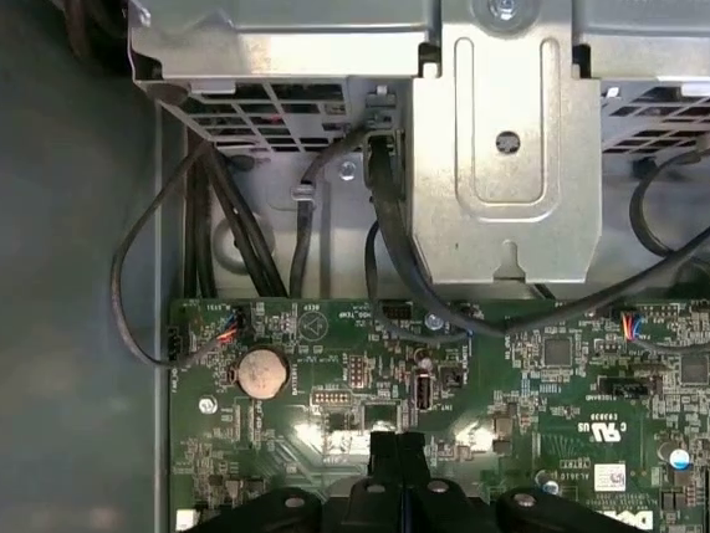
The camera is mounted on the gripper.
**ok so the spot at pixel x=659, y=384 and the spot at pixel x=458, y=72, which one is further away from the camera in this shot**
the spot at pixel x=659, y=384

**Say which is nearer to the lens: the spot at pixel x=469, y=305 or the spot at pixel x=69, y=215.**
the spot at pixel x=69, y=215

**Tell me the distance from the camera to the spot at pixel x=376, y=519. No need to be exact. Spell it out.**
four inches

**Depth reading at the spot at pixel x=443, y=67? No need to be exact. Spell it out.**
five inches

